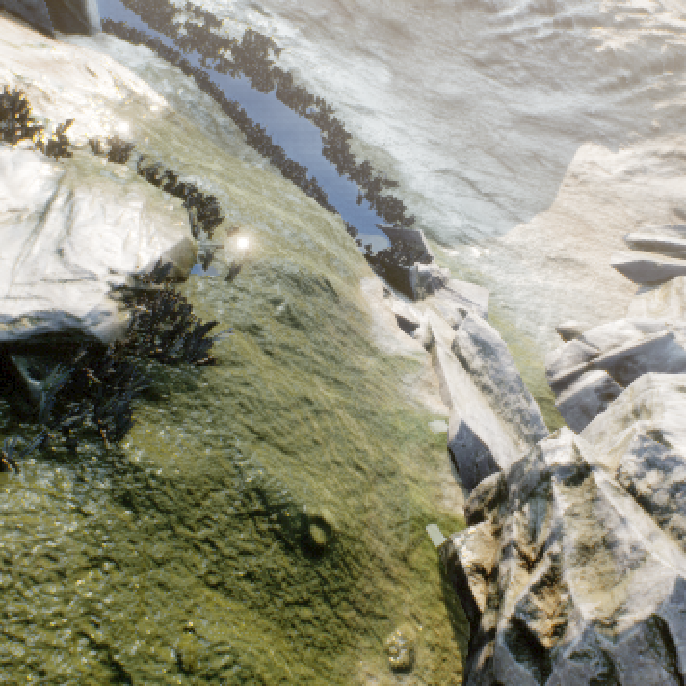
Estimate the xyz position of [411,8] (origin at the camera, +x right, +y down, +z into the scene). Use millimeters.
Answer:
(3329, -16241, 27928)

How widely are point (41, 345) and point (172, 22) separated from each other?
16.4 m

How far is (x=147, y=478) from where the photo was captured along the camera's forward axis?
211 inches

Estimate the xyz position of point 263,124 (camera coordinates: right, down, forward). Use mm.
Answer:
(-1989, -5665, 15636)

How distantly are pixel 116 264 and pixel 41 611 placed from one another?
3.04 metres

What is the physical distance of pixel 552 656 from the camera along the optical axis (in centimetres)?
544

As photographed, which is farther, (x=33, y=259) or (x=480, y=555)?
(x=480, y=555)

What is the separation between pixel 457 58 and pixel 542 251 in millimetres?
13512

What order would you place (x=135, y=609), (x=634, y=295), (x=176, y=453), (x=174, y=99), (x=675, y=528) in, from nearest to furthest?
1. (x=135, y=609)
2. (x=176, y=453)
3. (x=675, y=528)
4. (x=174, y=99)
5. (x=634, y=295)

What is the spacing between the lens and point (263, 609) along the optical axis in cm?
535

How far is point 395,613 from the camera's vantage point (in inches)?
244

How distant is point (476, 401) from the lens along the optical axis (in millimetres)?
10132

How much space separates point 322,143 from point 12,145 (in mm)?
11323

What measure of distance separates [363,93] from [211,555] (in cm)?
1993

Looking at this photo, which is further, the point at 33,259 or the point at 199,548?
the point at 33,259

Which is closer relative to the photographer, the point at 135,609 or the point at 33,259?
the point at 135,609

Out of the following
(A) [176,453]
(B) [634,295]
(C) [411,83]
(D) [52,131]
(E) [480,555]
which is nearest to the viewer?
(A) [176,453]

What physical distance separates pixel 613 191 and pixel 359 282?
54.5 feet

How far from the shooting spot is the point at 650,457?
21.8 feet

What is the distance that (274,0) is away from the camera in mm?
23225

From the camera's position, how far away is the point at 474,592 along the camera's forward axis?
665cm

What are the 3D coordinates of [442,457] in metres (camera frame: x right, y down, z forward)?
(1.40, 1.51, 8.54)

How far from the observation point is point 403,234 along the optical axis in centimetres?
1473
